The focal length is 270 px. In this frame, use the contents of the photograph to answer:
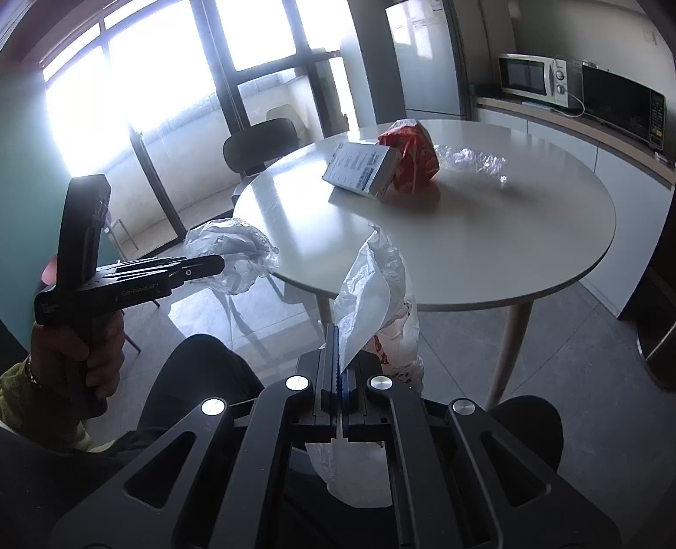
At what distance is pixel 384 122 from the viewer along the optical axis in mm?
1690

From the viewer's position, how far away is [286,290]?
1384 mm

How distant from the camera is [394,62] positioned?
4.461ft

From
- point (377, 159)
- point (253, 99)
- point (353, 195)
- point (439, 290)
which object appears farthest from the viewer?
point (253, 99)

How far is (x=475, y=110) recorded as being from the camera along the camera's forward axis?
3.741 feet

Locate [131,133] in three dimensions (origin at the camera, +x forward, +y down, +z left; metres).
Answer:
(1.463, -1.141, 1.686)

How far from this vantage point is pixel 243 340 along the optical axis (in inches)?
46.55

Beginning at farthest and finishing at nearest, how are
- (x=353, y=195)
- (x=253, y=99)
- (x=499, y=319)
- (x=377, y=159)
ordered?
1. (x=253, y=99)
2. (x=499, y=319)
3. (x=353, y=195)
4. (x=377, y=159)

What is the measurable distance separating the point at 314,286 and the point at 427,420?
8.24 inches

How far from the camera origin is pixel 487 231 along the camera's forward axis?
26.9cm

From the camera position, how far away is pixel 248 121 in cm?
180.4

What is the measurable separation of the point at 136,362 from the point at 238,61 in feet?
7.344

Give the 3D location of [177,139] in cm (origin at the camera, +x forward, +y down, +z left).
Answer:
(224.3, -145.2, 173.3)

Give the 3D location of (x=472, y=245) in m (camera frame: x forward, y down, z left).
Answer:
(0.258, -0.030, -0.142)

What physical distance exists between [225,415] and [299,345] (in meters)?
1.075

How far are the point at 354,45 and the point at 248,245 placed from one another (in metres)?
1.994

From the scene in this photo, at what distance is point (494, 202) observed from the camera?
0.309m

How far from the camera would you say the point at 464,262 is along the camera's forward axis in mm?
243

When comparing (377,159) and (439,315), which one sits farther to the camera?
(439,315)

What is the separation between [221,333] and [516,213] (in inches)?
52.11

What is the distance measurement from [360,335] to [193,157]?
3.135 m

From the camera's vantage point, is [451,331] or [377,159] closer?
[377,159]

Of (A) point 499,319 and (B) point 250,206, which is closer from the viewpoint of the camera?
(B) point 250,206
